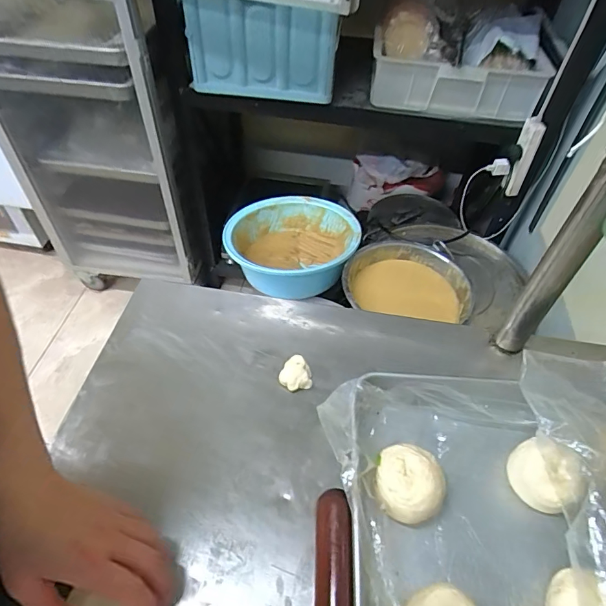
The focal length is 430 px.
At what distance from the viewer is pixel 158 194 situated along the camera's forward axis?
4.473ft

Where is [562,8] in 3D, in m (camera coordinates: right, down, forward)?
(0.618, -0.703, 1.022)

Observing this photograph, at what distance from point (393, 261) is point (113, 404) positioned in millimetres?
840

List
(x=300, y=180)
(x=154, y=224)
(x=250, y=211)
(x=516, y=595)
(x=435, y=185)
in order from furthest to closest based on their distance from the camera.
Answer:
(x=300, y=180)
(x=435, y=185)
(x=154, y=224)
(x=250, y=211)
(x=516, y=595)

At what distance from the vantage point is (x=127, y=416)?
19.35 inches

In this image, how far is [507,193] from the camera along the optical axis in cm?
112.9

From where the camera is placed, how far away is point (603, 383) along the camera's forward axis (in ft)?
1.58

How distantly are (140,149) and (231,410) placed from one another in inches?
44.69

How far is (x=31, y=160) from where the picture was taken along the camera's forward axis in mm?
1349

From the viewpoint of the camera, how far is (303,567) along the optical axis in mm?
397

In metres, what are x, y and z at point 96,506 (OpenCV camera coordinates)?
(-0.168, 0.165, 0.348)

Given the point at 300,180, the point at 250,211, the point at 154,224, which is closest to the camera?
the point at 250,211

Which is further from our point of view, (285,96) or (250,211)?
(250,211)

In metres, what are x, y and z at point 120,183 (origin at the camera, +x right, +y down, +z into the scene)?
(-0.599, -0.393, 1.409)

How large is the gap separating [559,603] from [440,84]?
3.309 feet

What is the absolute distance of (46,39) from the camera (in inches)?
41.62

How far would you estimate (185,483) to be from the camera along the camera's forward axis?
17.56 inches

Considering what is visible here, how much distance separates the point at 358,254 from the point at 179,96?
680 millimetres

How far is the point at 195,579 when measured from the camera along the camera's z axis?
1.294 feet

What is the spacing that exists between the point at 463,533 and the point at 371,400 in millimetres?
154

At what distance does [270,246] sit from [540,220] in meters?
0.78

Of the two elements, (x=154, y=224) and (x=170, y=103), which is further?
(x=154, y=224)
